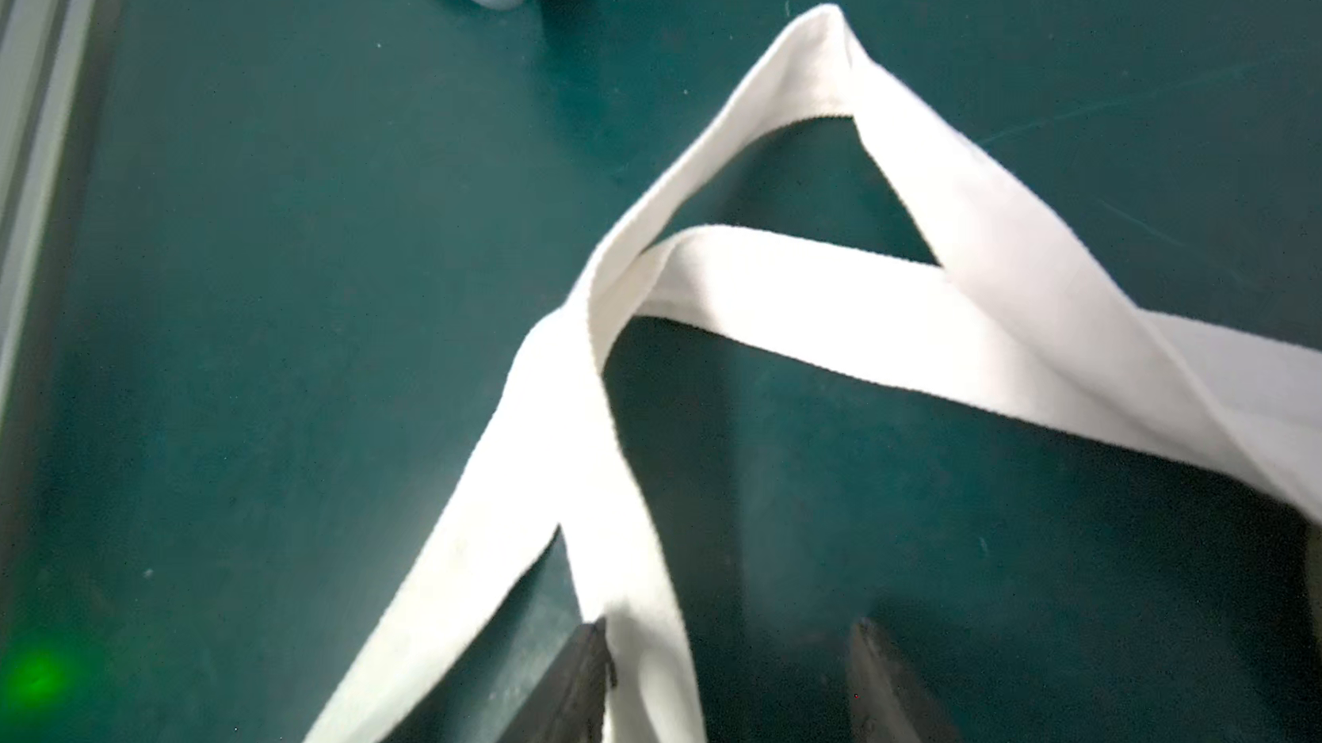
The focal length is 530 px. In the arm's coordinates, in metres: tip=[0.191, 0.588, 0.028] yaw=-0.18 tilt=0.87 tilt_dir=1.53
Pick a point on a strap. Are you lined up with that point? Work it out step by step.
Strap: pixel (1013, 332)
Spot straight below the gripper: (718, 654)
Gap right in the image: about 0.064 m
Gap up in the image: about 0.058 m
Image right, in the arm's axes = (cos(yaw), sin(yaw)) = (cos(-0.18), sin(-0.18)) = (0.984, -0.179)
Image up, in the arm's axes = (-sin(yaw), cos(yaw)) = (0.179, 0.984)
Move = gap right * image right + gap up * image up = 0.064 * (0.984, -0.179) + 0.058 * (0.179, 0.984) = (0.073, 0.046) m
New position = tip + move = (0.191, 0.588) + (0.073, 0.046) = (0.264, 0.634) m
Length of the move = sqrt(0.073^2 + 0.046^2) = 0.086 m
Lined up (within 0.02 m)? 0.086 >= 0.02, so no
